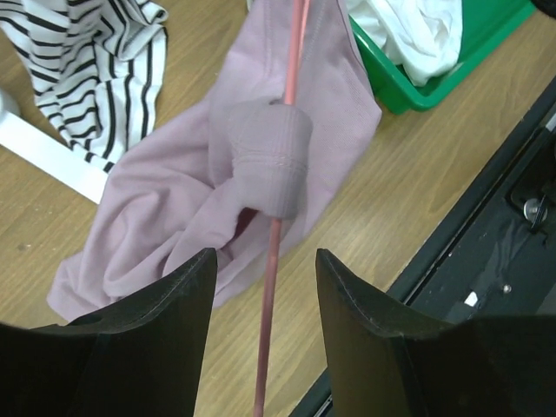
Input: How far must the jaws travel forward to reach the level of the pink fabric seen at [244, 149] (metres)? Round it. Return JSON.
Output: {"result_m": 0.04}
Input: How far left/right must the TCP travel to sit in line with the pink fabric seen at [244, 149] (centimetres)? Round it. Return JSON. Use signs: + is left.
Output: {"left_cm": 1}
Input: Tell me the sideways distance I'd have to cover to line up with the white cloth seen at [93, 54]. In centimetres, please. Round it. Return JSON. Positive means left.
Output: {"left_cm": 18}
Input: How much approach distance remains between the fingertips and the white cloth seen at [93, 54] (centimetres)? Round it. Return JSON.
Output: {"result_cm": 26}
